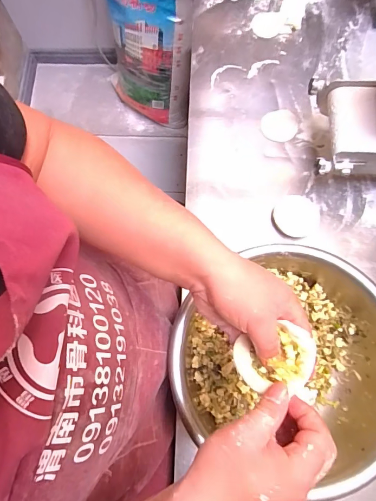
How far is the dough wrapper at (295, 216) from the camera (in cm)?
61.3
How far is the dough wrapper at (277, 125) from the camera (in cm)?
67.5
